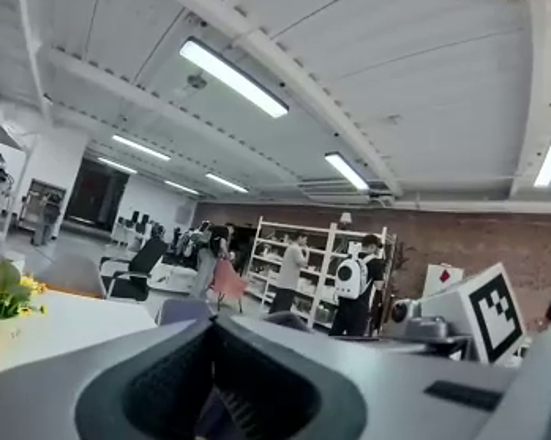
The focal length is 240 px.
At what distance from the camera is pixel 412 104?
7.632 feet

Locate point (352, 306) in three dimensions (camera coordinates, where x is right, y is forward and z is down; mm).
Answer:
(920, 2791, 999)

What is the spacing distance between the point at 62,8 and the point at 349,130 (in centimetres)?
349.6

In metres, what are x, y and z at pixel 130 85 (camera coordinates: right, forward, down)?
(-1.904, 2.562, -1.875)

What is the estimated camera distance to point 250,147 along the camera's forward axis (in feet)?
13.643

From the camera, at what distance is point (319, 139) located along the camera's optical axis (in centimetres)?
345.8

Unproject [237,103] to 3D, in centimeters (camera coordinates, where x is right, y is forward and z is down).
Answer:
(-43.7, 287.6, -152.0)

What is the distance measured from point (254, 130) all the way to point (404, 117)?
2039mm

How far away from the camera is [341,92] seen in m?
2.387

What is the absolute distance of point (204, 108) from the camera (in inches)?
121.46

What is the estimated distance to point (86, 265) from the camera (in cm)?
121.2

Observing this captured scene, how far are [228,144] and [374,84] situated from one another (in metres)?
2.494

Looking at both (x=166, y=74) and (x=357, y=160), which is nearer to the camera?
(x=166, y=74)

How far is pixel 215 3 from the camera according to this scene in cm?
136.7

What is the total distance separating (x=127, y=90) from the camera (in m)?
2.552

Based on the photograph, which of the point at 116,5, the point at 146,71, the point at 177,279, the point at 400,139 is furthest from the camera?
the point at 177,279

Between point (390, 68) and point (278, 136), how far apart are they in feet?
6.417

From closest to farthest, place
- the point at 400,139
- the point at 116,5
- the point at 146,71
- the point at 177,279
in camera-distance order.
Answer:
the point at 116,5
the point at 146,71
the point at 400,139
the point at 177,279

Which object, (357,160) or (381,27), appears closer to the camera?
(381,27)

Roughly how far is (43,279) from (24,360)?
1.098 metres

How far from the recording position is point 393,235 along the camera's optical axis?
4.378 metres

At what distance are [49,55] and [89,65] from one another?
0.552 metres

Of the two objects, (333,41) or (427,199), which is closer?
(333,41)
